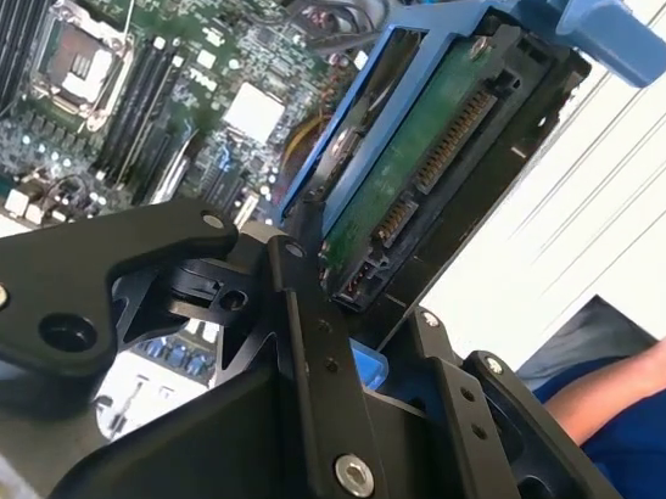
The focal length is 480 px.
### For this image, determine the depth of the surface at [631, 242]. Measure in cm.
around 58.3 centimeters

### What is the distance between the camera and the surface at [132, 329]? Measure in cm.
around 9.7 centimeters

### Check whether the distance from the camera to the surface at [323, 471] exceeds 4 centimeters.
yes

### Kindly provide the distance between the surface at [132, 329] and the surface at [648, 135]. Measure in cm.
around 57.7 centimeters

